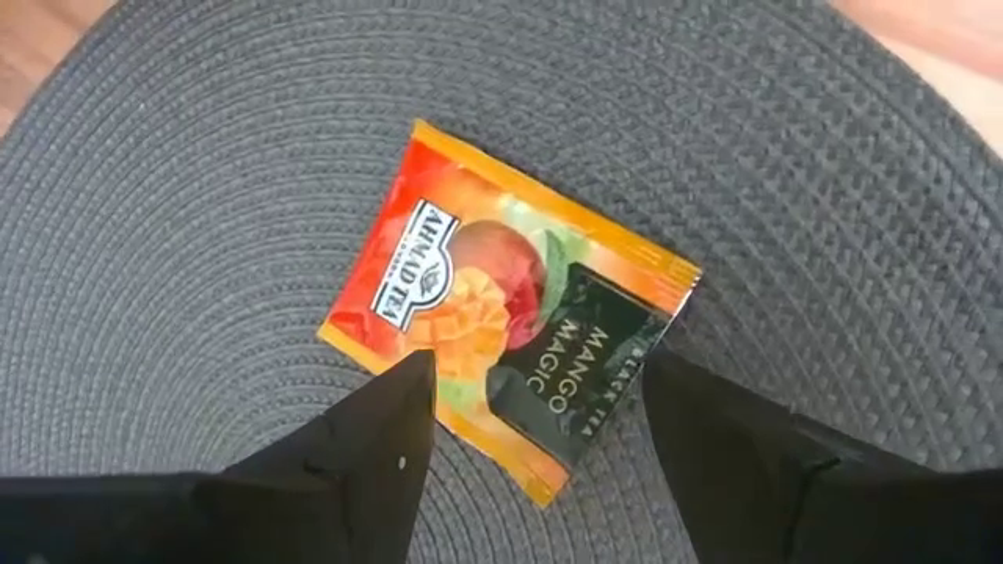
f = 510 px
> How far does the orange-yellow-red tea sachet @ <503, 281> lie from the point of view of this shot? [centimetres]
12.0 cm or so.
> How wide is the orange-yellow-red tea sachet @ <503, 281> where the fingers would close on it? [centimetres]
7.3 cm or so.
